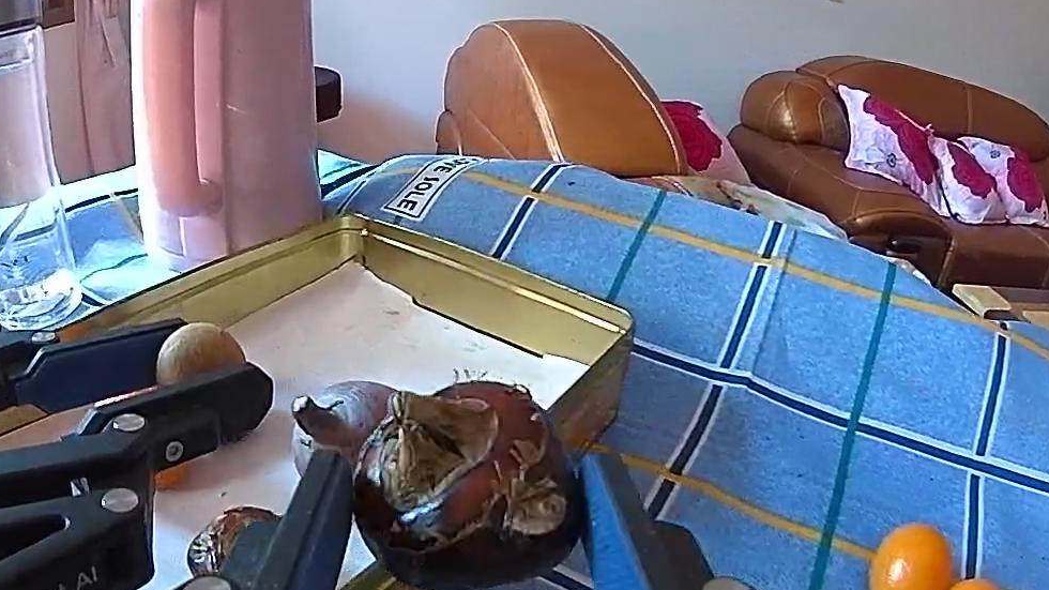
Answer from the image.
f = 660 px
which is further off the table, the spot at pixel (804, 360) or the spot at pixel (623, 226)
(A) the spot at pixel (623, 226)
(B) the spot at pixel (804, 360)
(A)

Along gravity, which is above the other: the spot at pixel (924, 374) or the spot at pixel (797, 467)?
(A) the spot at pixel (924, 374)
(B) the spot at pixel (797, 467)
(A)

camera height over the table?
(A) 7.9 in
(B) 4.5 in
(A)

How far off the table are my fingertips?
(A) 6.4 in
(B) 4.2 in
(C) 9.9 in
(B)

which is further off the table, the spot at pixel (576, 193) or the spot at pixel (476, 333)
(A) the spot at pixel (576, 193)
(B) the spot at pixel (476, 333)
(A)

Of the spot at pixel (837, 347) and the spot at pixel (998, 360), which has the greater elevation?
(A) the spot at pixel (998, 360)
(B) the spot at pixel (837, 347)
(A)

